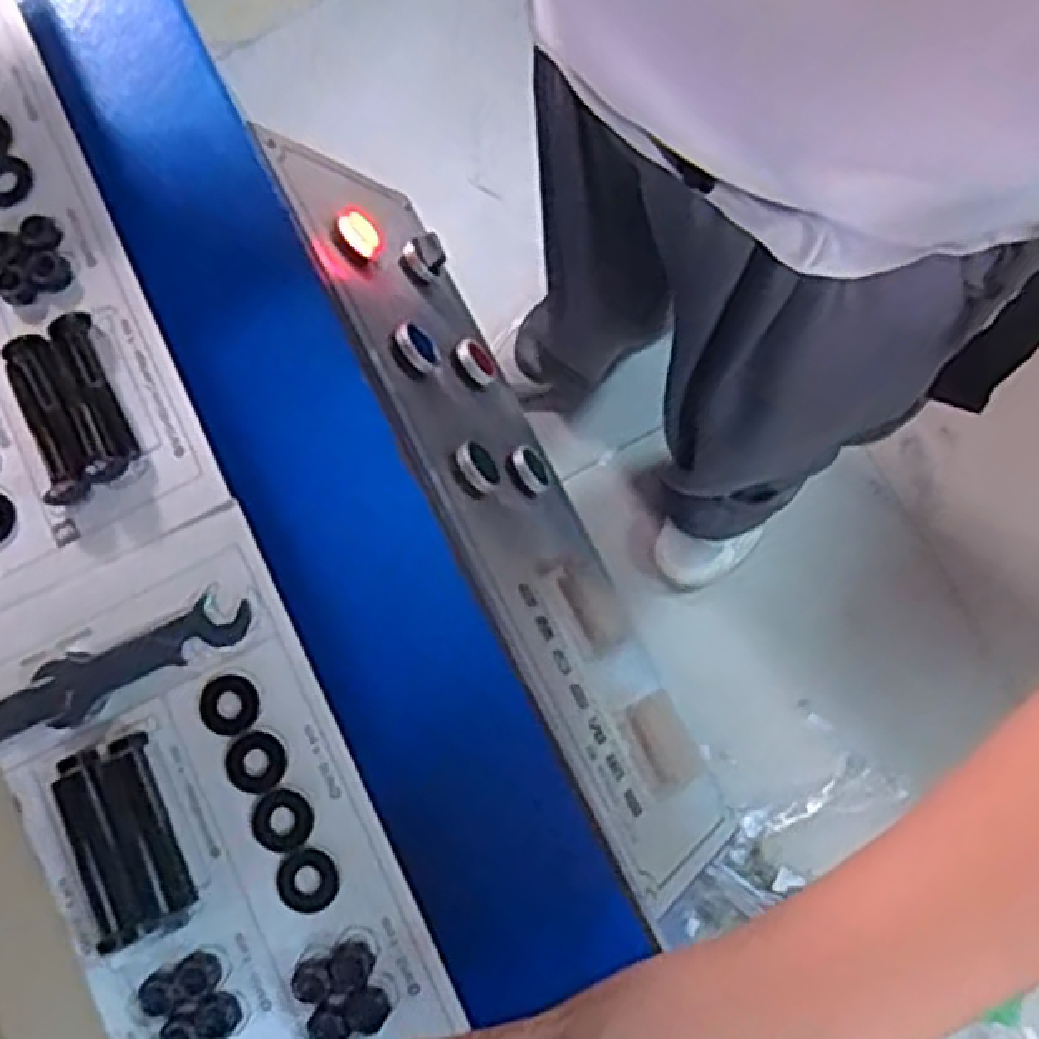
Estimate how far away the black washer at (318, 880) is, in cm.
42.4
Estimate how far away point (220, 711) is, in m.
0.435
